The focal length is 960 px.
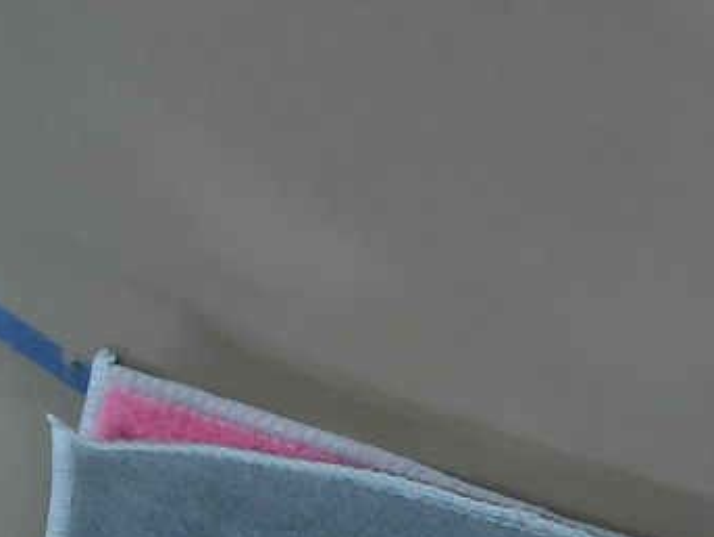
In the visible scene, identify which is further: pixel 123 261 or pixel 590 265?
pixel 123 261

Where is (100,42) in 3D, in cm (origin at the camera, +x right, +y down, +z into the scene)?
(-6.5, -5.8, 23.8)

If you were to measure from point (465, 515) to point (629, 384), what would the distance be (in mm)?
54

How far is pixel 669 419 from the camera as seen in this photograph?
25.3cm

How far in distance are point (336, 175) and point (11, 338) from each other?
0.11 metres

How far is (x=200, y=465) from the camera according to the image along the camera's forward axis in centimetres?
26.7

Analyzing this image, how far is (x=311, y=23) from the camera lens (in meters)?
0.23

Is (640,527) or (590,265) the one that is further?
(640,527)

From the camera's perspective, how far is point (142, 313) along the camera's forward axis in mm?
266

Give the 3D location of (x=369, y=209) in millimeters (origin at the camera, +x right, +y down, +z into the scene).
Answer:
(3, -15, 244)

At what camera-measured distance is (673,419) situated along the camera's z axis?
252mm

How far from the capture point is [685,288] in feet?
0.78

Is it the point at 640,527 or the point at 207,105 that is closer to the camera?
the point at 207,105

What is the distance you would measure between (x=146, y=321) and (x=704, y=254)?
0.15m

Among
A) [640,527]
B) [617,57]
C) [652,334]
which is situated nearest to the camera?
[617,57]

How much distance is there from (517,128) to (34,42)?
12.5 centimetres

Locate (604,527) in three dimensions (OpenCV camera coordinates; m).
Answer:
(0.065, 0.068, 0.267)

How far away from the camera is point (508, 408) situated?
259mm

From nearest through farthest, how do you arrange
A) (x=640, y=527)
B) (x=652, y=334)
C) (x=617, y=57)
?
(x=617, y=57), (x=652, y=334), (x=640, y=527)

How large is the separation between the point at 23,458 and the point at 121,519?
0.125 feet

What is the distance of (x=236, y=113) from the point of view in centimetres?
24.0

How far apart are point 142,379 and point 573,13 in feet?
0.49

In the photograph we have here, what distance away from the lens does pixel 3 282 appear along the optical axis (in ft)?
0.89
